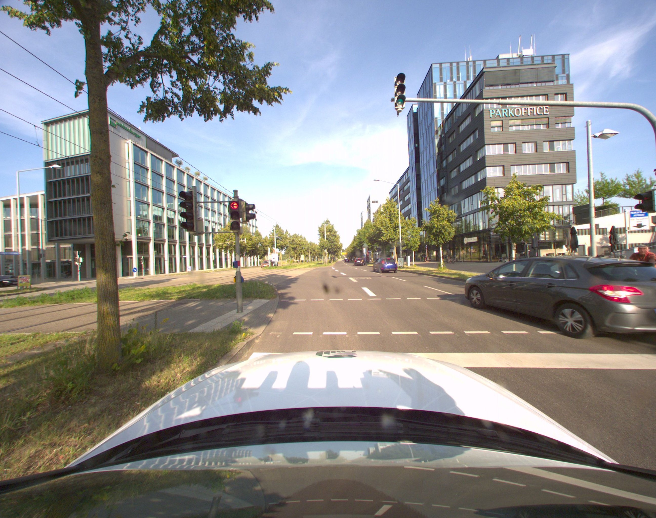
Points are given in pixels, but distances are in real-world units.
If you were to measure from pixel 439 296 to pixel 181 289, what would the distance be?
1265 cm

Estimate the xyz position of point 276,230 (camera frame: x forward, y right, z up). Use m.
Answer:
(58.52, -13.44, 6.27)

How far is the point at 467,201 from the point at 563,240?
1450 cm

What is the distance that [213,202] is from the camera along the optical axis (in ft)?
22.8

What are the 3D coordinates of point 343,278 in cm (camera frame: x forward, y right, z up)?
(1768, 77, -149)

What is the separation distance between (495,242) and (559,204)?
10206 millimetres

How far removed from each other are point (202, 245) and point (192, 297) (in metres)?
65.4

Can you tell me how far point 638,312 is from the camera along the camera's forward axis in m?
3.59

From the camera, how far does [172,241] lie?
5509 cm

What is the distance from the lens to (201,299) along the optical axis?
9347 millimetres

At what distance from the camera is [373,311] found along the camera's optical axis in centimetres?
685

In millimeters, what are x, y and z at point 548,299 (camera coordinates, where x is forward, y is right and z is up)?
(4946, 4340, -830)

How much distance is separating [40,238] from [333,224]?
61.6m

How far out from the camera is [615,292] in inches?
151

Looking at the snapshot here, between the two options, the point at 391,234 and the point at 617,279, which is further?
the point at 391,234

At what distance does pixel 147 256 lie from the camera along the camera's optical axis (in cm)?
5003

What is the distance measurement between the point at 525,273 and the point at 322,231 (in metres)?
53.2

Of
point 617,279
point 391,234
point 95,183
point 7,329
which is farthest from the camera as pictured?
point 391,234

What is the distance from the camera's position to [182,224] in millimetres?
6472

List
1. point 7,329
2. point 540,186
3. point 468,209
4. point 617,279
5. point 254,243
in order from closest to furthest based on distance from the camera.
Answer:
point 617,279
point 7,329
point 540,186
point 468,209
point 254,243

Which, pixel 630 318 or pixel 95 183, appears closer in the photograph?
pixel 95 183

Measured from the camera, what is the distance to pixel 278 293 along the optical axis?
9.74 metres

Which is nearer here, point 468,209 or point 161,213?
point 468,209
